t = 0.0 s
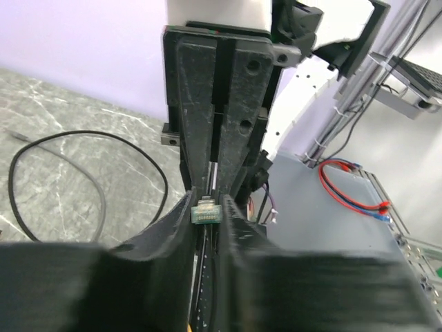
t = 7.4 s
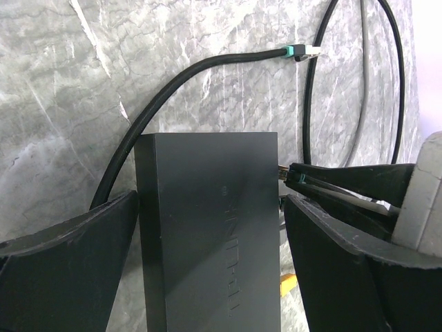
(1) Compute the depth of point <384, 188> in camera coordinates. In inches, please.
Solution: 5.5 inches
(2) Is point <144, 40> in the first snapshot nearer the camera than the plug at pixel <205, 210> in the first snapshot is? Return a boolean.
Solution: false
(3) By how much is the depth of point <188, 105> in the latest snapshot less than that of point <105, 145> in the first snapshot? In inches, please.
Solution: 16.8 inches
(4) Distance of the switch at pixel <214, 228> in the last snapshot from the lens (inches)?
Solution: 6.3 inches
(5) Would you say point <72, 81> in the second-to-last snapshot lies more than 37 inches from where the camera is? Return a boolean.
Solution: false
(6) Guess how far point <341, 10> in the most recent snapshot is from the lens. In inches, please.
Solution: 12.3 inches
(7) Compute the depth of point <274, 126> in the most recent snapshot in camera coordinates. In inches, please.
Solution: 9.3 inches
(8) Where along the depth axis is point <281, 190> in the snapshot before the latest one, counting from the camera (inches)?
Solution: 27.4 inches
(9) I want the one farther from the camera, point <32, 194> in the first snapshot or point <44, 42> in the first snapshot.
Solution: point <44, 42> in the first snapshot
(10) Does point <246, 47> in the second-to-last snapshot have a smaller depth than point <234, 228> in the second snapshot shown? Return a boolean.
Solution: true
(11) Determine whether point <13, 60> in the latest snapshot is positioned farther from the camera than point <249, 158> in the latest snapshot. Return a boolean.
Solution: false
